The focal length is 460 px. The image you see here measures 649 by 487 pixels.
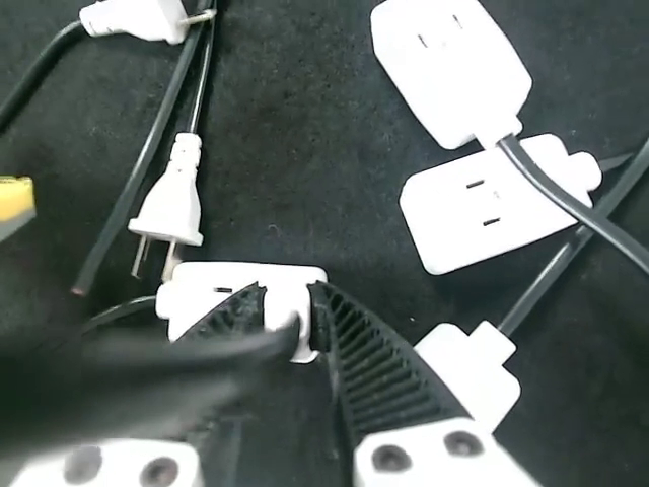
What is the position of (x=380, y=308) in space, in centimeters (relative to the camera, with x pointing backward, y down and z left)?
(-15.4, 2.4, -2.1)

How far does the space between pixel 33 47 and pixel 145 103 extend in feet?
0.18

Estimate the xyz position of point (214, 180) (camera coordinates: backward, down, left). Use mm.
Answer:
(-167, -20, 38)

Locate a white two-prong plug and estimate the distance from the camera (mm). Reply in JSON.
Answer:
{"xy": [167, 212], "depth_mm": 154}

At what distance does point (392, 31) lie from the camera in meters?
0.14

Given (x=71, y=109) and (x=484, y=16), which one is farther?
(x=71, y=109)

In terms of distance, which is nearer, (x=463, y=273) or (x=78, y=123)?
(x=463, y=273)

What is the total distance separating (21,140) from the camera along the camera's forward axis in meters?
0.18

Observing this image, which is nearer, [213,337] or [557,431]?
[213,337]

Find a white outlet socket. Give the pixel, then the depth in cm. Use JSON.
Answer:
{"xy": [218, 289], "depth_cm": 14.8}

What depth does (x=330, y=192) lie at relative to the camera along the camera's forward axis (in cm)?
16.0

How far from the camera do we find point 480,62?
134 millimetres

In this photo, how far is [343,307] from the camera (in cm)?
12.4

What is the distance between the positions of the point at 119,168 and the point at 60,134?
0.095 ft

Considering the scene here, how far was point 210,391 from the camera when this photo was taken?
9.2cm

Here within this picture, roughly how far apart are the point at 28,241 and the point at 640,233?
213 mm

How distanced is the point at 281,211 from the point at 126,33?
0.304ft

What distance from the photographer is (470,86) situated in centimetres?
13.4

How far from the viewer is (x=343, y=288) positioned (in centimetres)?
15.7
